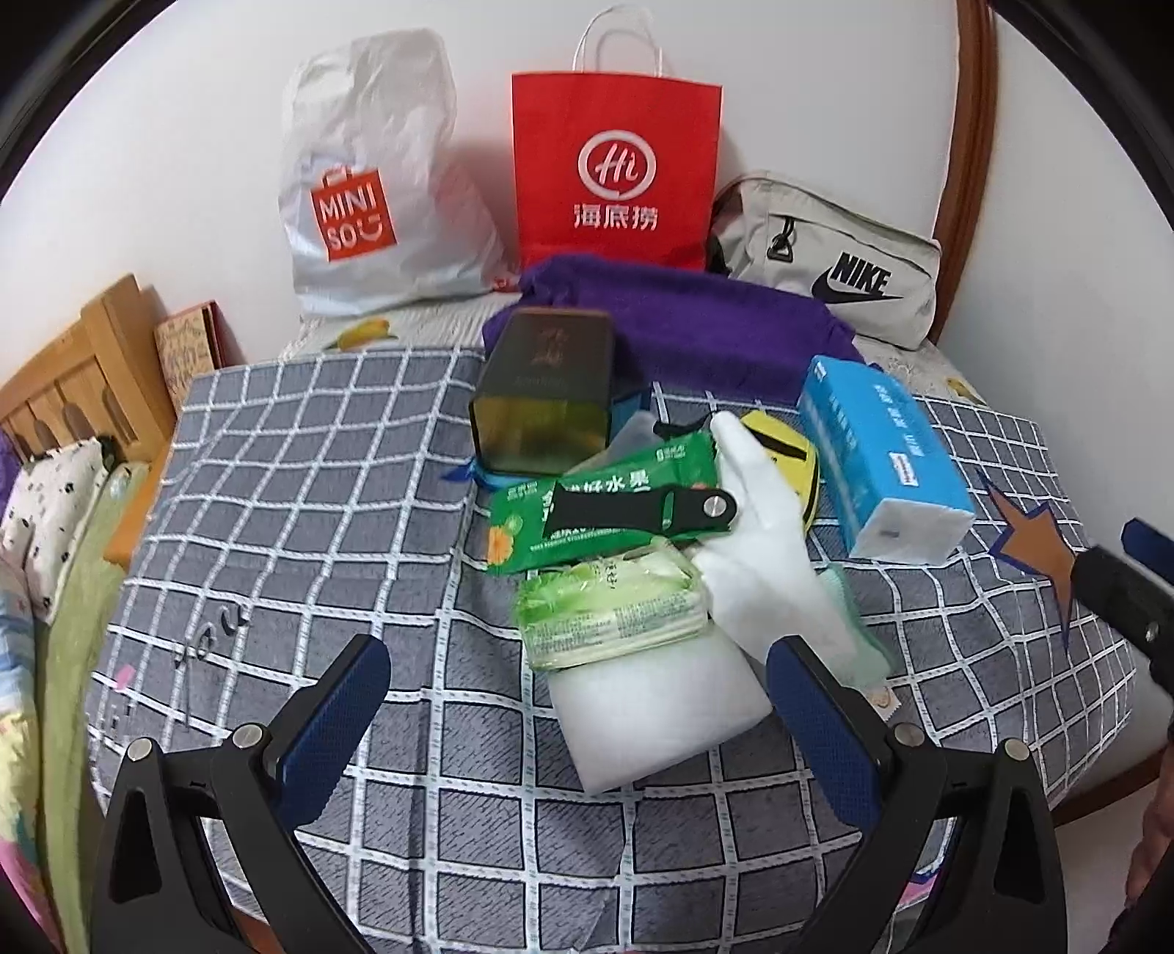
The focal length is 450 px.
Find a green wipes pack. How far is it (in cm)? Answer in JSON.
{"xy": [610, 613], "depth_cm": 16.9}
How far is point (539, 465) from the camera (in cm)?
27.7
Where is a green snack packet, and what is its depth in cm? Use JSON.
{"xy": [520, 528], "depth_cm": 24.0}
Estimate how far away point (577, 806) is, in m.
0.15
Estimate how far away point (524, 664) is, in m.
0.20
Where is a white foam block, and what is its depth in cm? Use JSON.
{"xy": [646, 712], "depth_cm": 15.9}
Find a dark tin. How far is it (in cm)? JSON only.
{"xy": [547, 401], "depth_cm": 24.0}
